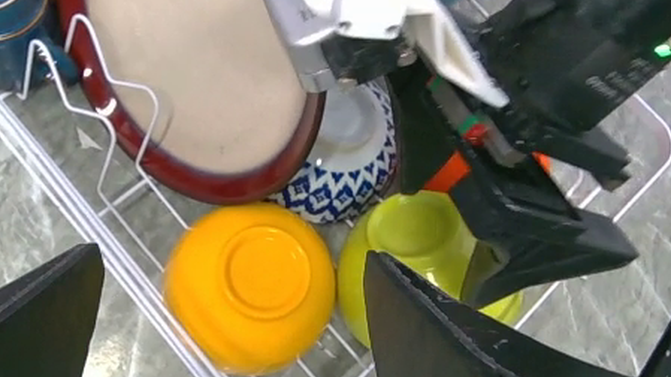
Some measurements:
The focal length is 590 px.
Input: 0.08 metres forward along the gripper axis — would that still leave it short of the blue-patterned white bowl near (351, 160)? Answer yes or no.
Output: Yes
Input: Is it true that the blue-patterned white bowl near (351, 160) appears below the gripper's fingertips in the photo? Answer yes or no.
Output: No
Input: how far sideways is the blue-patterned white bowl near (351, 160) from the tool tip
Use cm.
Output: 6.5 right
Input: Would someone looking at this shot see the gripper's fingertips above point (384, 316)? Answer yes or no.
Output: Yes
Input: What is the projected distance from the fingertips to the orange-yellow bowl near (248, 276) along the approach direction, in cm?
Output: 9.2
